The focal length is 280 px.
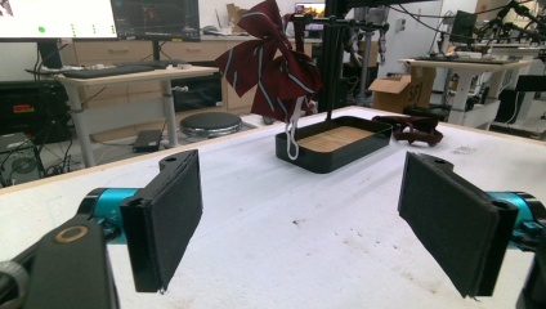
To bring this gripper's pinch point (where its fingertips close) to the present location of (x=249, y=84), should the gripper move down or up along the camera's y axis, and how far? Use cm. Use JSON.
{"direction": "up", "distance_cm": 10.1}

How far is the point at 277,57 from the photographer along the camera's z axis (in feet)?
1.150

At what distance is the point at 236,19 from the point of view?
9.758 ft

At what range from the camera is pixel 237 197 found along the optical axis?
0.307 m

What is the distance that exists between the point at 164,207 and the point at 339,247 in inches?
7.56

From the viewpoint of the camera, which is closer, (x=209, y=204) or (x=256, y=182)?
(x=209, y=204)

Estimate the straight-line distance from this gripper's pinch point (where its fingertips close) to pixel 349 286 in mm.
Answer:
126

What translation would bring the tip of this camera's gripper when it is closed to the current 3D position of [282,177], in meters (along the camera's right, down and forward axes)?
(0.002, 0.021, 0.242)

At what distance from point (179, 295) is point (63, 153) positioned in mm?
2408

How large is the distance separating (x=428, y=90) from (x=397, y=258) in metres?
2.581

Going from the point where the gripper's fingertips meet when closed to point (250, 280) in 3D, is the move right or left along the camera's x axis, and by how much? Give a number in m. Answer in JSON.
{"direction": "left", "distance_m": 0.026}

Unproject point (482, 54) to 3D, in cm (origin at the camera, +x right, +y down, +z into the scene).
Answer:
(157.0, -75.1, 208.5)

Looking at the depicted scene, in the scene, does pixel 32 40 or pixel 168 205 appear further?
pixel 32 40

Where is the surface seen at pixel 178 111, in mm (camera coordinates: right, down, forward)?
(-943, -429, 2772)

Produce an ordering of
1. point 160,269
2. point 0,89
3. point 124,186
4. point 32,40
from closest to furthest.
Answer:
point 160,269
point 124,186
point 32,40
point 0,89

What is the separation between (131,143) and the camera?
231.7cm

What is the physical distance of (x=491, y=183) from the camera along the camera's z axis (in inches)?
13.66

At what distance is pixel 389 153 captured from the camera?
433 mm

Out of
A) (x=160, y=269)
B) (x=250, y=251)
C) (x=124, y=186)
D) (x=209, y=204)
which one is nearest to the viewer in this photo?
(x=160, y=269)

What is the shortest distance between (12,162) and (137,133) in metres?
1.250

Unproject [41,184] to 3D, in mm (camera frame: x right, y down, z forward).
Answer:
(-272, 36, 326)

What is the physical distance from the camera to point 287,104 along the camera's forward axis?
36.1 centimetres

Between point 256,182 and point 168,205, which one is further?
point 256,182

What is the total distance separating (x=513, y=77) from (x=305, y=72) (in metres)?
3.433

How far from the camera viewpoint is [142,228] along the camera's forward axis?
66 millimetres

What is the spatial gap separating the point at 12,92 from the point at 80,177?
7.941 ft

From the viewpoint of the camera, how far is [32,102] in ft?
6.940
